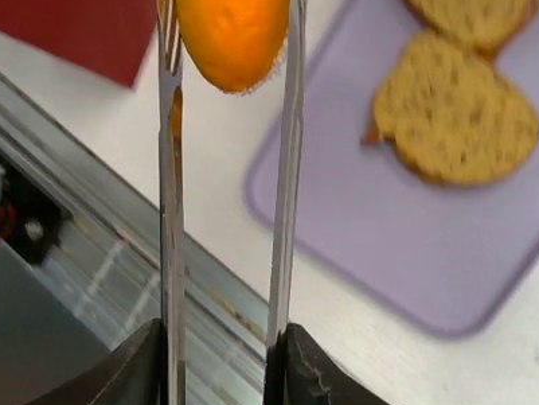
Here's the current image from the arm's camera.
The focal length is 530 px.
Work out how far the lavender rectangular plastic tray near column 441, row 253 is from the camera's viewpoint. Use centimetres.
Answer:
about 39.1 cm
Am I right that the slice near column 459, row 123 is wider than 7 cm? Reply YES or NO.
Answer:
YES
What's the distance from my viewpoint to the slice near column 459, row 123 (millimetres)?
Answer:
about 359 mm
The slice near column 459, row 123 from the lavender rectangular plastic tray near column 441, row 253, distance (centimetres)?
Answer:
about 9.4 cm
